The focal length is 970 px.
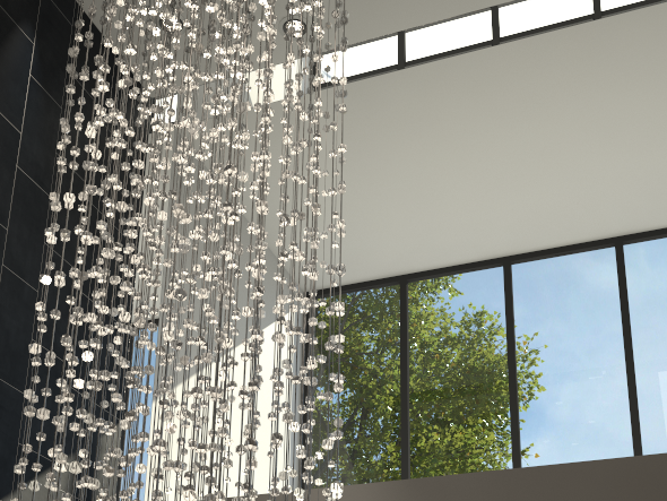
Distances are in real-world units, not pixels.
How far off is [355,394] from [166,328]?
384 centimetres

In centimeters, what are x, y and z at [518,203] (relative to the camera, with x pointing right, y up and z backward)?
(136, 32, -750)

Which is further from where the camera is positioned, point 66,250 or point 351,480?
point 351,480

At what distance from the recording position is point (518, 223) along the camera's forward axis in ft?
25.3

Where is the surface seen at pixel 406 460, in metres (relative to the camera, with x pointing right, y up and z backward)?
(0.58, -1.62, -7.48)

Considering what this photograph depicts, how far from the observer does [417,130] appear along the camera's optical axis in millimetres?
6830

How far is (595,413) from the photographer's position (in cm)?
719

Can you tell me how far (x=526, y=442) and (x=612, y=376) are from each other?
80 cm

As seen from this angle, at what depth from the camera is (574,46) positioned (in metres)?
6.19

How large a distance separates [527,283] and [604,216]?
77 cm

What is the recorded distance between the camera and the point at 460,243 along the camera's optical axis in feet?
26.1

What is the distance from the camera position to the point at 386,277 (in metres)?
8.42

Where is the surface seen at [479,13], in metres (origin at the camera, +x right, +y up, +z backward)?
(0.82, 1.29, -5.98)

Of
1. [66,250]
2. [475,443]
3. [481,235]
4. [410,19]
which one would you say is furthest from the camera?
[481,235]

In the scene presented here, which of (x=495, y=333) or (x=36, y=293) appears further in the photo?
(x=495, y=333)

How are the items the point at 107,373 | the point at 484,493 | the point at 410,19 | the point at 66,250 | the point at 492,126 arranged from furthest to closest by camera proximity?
the point at 492,126
the point at 410,19
the point at 66,250
the point at 484,493
the point at 107,373

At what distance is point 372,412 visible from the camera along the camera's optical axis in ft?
25.7

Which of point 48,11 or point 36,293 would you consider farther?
point 48,11

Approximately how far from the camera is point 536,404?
738cm

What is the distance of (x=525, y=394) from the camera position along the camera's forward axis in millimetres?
7462

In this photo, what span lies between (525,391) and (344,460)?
5.00 feet

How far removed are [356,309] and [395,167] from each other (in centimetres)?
164

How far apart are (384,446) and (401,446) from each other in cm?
15
